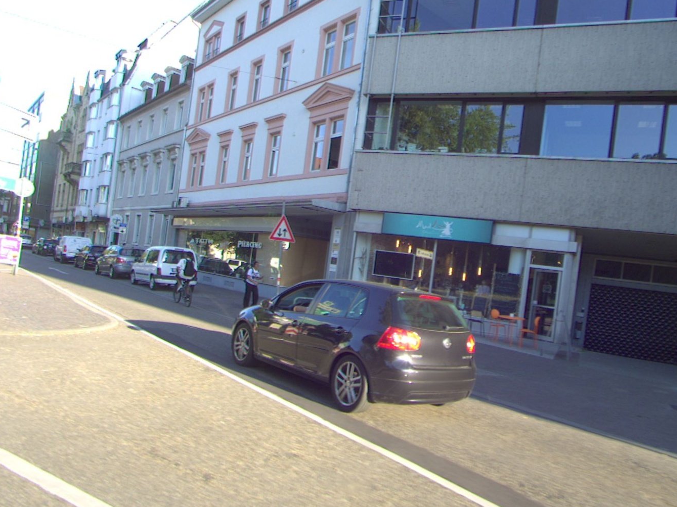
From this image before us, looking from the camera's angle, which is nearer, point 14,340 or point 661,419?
point 661,419

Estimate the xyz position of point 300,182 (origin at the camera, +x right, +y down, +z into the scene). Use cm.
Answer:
(-153, -284, 2159)

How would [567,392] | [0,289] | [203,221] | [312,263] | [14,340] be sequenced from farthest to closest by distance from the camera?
[203,221] > [312,263] > [0,289] > [567,392] > [14,340]

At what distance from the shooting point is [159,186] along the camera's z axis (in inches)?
1423

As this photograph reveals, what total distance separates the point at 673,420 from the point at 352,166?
13763 millimetres

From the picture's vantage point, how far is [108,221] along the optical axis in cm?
4563

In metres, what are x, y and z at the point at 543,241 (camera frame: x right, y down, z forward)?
(6.29, -0.36, 14.92)

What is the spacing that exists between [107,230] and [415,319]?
45.3 m

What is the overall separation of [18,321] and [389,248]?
1222cm

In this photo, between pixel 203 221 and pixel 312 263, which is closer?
pixel 312 263

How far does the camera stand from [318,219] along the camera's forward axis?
21.3m

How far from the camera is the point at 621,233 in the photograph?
14212mm

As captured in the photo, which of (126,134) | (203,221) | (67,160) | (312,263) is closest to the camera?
(312,263)

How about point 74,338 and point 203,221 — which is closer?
point 74,338

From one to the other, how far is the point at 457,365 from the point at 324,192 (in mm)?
15071

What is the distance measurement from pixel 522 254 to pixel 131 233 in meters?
32.7

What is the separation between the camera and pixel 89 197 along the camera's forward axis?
52.1 meters

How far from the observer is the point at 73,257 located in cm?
3549

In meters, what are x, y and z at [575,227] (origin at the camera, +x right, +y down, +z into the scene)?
(7.11, -0.75, 14.45)

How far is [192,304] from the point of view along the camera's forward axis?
1621 cm

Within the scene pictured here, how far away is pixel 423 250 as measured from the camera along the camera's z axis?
56.2ft

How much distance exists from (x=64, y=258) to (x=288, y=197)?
807 inches

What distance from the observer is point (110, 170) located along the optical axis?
46.8m
